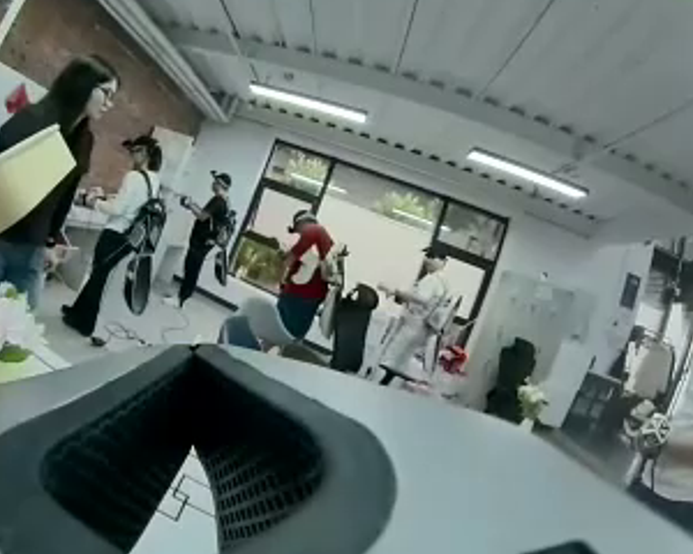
### Depth reading at the container at (5, 190)?
A. 0.15 meters B. 0.31 meters
A

### Can you see whether the point at (285, 26) or the point at (410, 128) is farther from the camera?
A. the point at (410, 128) B. the point at (285, 26)
A

### Depth reading at the point at (405, 225)?
A. 2.43 meters B. 1.19 meters C. 0.58 meters D. 4.97 meters
D

### The point at (236, 49) or the point at (488, 347), farther from camera?
A. the point at (488, 347) B. the point at (236, 49)
A

### How far is the point at (269, 201) to the point at (488, 347)?
A. 1.16 meters B. 3.41 meters C. 0.68 meters D. 1.99 meters
B

### what is distance between the container at (5, 190) and the point at (236, 49)
A. 7.34 meters B. 2.28 meters C. 4.97 meters D. 3.37 meters
D

